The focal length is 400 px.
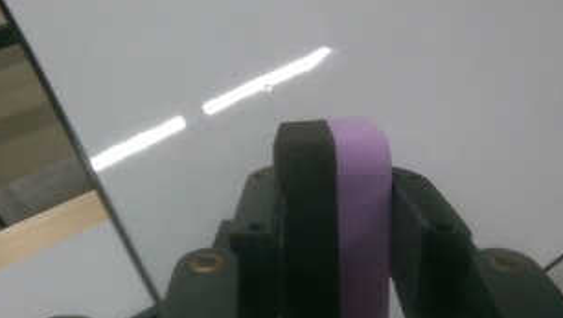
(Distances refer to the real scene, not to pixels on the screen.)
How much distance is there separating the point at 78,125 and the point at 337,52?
13.3cm

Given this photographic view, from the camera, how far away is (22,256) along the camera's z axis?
41.2 centimetres

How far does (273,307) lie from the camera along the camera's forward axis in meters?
0.075

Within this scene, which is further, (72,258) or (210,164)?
(72,258)

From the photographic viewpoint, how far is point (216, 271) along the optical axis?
2.72 inches

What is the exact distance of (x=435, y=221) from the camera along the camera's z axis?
0.075 metres

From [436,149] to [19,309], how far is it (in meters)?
0.337

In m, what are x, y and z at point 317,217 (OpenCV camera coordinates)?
(0.008, 0.014, 0.091)

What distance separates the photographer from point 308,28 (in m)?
0.214

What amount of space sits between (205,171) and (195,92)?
0.039m

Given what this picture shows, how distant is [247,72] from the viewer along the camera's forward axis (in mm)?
203

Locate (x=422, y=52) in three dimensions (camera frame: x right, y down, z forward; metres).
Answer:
(0.081, -0.061, 0.228)

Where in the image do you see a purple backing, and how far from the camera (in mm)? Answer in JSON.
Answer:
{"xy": [365, 258], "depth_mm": 91}

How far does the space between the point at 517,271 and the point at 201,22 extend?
18.0cm

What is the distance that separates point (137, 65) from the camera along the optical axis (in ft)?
0.629

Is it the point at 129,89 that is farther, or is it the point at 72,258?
the point at 72,258

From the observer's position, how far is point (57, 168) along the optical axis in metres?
1.937

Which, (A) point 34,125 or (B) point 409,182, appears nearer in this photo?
(B) point 409,182
